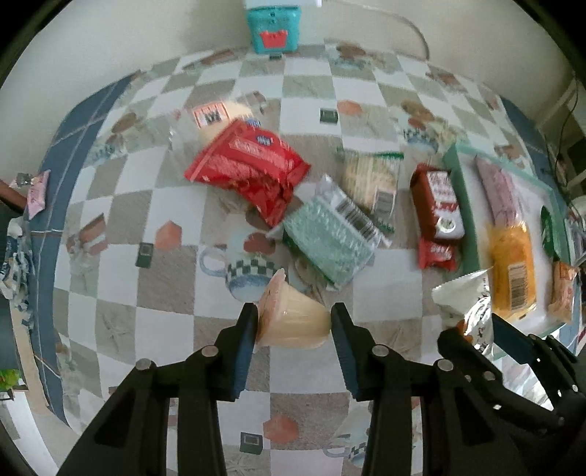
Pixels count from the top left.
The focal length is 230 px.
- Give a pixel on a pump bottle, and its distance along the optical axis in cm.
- I can't spot any pump bottle.
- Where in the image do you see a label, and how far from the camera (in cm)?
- x=216, y=117, 17.1cm
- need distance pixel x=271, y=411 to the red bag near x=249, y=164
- ~20.0cm
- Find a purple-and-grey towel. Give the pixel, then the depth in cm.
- The camera can't see the purple-and-grey towel from here.
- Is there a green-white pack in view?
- Yes
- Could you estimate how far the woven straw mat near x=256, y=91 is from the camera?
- I don't see the woven straw mat anywhere in the frame.
